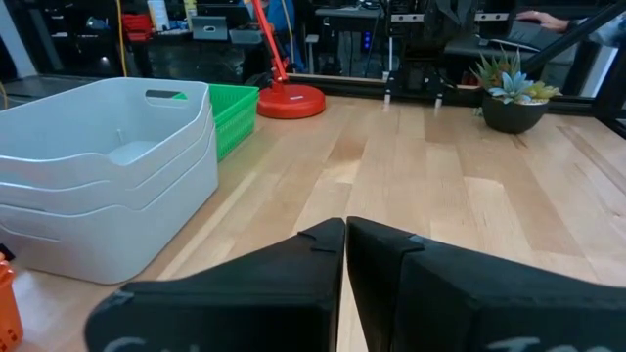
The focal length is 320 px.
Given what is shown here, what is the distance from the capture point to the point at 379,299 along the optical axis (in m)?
0.07

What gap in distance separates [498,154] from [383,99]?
0.31m

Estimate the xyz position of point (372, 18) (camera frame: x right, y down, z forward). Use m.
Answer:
(0.188, -0.538, 1.050)

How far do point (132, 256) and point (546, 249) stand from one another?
396 mm

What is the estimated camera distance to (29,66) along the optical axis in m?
3.64

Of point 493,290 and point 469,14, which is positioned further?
point 469,14

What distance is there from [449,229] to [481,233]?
3.4 cm

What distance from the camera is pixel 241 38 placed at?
1.99 metres

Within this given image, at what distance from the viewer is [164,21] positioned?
7.316 ft

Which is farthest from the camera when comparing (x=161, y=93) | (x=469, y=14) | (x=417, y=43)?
(x=417, y=43)

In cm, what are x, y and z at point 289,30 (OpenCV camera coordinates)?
(-20.3, -112.0, 237.9)

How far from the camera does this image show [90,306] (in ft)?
0.83

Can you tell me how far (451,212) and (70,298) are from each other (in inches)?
15.19

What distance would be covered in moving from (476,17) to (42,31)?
15.290 ft

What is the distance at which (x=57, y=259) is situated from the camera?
262 millimetres

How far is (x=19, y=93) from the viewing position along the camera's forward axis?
3.33 m

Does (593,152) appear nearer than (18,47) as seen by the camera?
Yes

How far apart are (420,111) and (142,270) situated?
23.93 inches

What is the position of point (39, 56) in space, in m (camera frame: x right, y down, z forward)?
(-3.188, -1.421, 3.617)

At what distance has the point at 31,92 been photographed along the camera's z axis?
3.32m

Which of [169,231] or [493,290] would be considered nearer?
[493,290]

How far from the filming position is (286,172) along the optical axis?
0.45 metres

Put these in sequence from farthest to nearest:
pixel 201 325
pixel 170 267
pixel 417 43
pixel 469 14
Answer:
1. pixel 417 43
2. pixel 469 14
3. pixel 170 267
4. pixel 201 325
